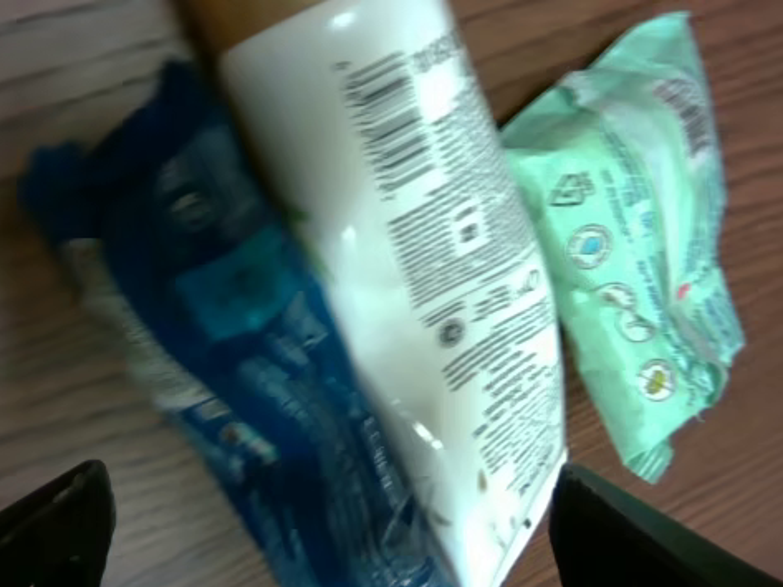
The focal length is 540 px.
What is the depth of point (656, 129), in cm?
15.1
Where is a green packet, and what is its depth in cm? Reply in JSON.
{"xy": [611, 146], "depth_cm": 14.5}
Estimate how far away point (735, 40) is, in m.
0.195
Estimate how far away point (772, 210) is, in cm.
22.6
